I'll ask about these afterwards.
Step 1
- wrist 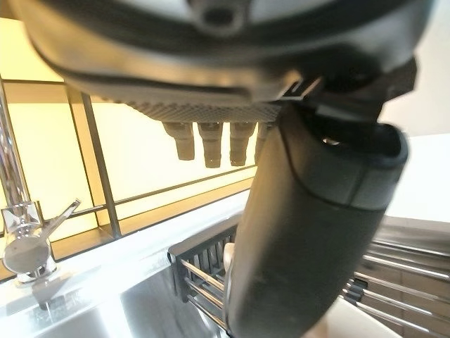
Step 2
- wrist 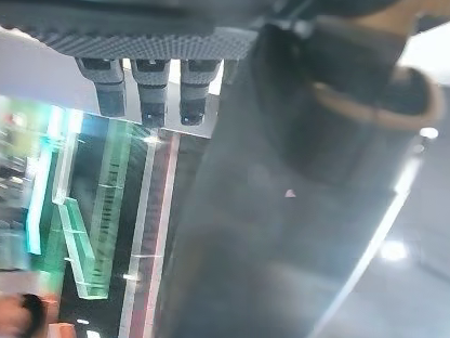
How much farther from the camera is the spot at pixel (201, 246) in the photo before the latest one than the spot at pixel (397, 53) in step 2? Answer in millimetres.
318 mm

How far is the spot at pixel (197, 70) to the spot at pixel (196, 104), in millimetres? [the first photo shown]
18 mm

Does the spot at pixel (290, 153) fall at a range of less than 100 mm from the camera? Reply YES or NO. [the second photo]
YES

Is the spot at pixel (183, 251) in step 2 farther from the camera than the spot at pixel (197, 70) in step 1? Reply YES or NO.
YES

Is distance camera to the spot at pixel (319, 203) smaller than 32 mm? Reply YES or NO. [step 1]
NO

